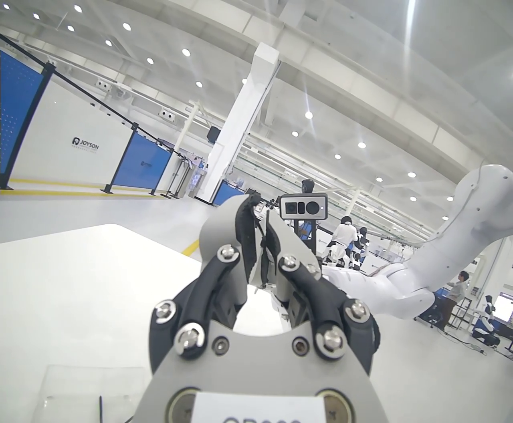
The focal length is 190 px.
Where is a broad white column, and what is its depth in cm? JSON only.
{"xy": [248, 103], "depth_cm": 398.0}
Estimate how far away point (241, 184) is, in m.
6.046
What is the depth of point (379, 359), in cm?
188.4
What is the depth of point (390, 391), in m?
1.455
